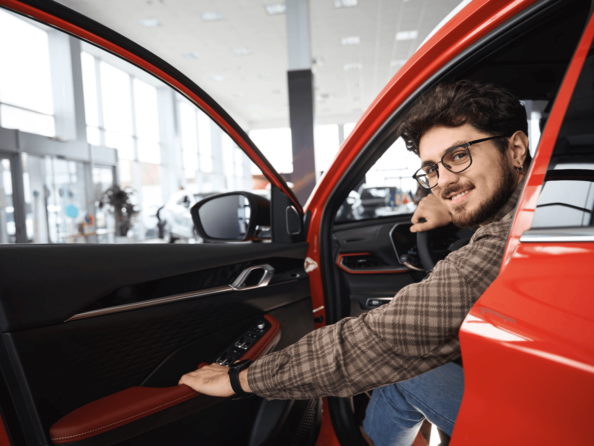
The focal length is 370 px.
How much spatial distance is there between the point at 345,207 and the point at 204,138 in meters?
13.8

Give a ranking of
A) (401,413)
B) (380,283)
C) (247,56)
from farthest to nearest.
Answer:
(247,56), (380,283), (401,413)

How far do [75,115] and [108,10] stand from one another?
2.79 meters

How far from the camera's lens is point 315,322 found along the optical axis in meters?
1.43

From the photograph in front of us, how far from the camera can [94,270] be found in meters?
0.87

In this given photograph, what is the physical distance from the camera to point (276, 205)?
1358mm

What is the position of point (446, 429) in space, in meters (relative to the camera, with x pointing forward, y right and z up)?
(1.00, 0.41, -0.57)

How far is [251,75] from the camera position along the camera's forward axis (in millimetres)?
12935

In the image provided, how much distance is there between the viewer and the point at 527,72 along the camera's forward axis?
4.12 feet

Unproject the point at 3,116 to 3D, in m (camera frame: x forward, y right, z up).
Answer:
(7.86, -6.12, 2.22)

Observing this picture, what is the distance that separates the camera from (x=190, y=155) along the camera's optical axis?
16505mm

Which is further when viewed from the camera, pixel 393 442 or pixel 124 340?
pixel 393 442

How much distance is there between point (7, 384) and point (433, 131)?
3.79 feet

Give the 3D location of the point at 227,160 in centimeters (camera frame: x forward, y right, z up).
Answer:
(2061, -388, 351)

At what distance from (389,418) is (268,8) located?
352 inches

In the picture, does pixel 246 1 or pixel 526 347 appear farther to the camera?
pixel 246 1

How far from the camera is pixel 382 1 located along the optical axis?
8.09 m

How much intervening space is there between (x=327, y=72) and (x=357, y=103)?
509cm

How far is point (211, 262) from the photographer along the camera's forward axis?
111 centimetres

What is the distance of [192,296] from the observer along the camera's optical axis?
3.41 feet

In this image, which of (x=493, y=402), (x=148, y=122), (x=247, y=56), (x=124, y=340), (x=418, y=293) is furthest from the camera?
(x=148, y=122)

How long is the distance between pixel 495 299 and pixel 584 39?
46cm

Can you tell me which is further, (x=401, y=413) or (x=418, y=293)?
(x=401, y=413)
